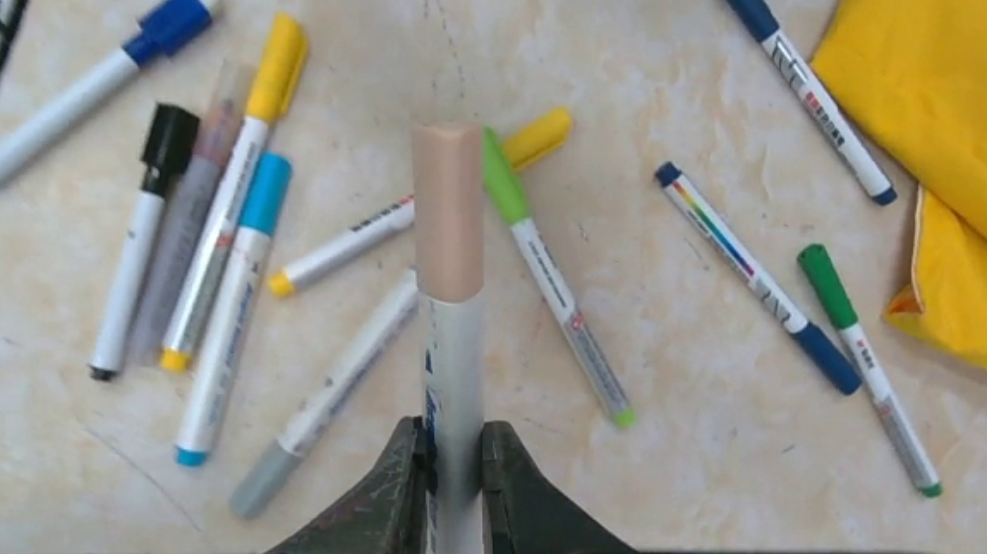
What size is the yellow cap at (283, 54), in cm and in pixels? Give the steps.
Real size ≈ 4.0 cm
Opposite edges: (263, 118), (295, 20)
Size in the image = √((295 − 263)² + (118 − 20)²) = 103 px
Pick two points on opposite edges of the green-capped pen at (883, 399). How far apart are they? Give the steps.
Real size ≈ 14.1 cm
Opposite edges: (807, 246), (932, 497)
Size in the image = √((932 − 807)² + (497 − 246)²) = 280 px
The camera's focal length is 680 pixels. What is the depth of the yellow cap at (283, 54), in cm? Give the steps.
Depth = focal length × real size / size in the image = 680 × 4.0 / 103 = 26.4 cm
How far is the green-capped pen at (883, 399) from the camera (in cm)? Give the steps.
Depth = focal length × real size / size in the image = 680 × 14.1 / 280 = 34.2 cm
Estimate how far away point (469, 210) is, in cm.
11.6
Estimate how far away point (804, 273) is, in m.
0.320
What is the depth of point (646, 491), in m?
0.303
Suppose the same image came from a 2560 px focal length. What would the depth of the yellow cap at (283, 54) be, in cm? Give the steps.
Depth = focal length × real size / size in the image = 2560 × 4.0 / 103 = 99.4 cm
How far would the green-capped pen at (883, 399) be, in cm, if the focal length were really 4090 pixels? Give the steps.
Depth = focal length × real size / size in the image = 4090 × 14.1 / 280 = 206.0 cm
